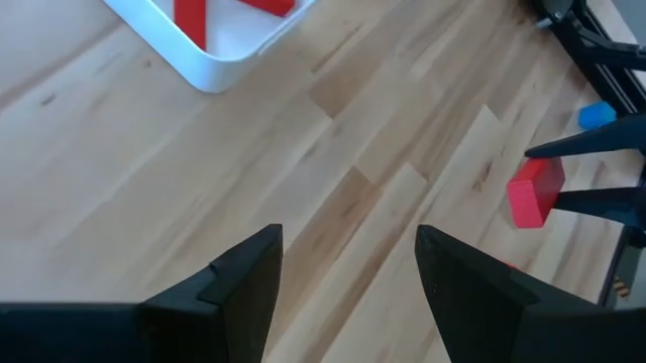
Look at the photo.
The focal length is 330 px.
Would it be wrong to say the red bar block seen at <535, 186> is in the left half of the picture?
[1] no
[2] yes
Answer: 2
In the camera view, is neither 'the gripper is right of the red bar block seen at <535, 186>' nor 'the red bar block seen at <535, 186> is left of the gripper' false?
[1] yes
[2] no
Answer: 2
